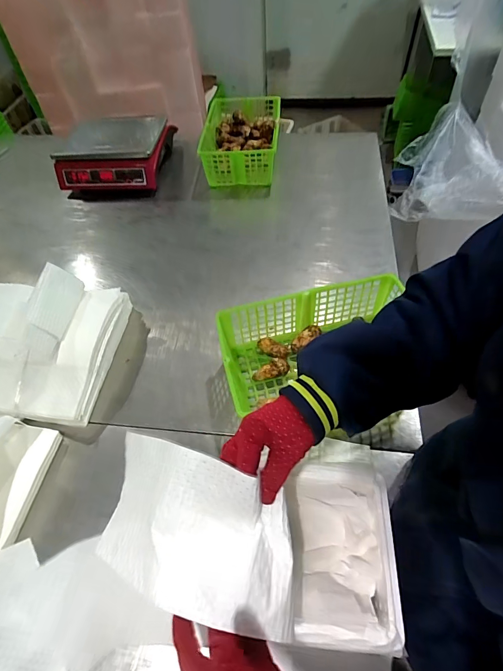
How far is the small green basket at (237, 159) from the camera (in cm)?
106.0
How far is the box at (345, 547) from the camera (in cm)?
41.7
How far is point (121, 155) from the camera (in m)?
0.984
